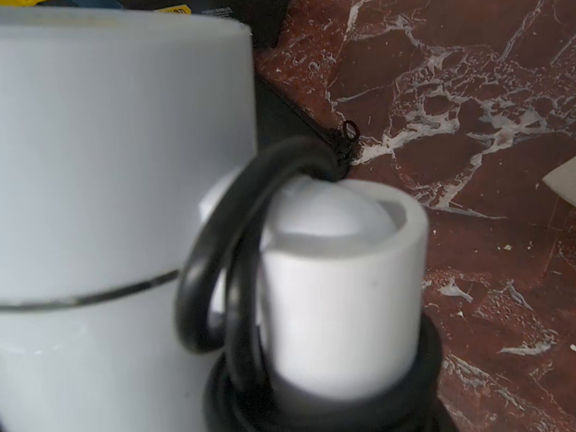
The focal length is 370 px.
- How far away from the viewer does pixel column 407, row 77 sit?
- Maybe 348 mm.
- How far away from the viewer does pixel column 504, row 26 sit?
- Maybe 308 mm.
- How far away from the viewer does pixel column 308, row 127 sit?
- Maybe 384 mm.
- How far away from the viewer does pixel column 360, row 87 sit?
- Maybe 374 mm.
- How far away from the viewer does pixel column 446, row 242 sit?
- Maybe 287 mm.
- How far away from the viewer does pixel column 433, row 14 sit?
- Maybe 352 mm.
